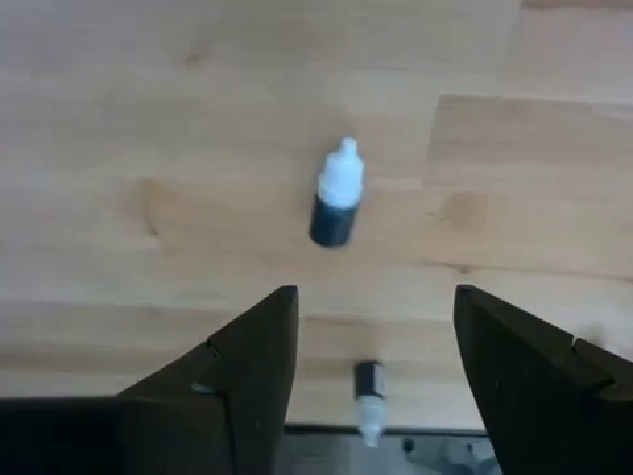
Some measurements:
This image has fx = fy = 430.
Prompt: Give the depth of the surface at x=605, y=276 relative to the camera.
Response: Roughly 21.0 centimetres.

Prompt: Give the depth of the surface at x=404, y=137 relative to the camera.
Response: Roughly 16.7 centimetres.

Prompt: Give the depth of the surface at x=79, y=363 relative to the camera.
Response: Roughly 30.3 centimetres.

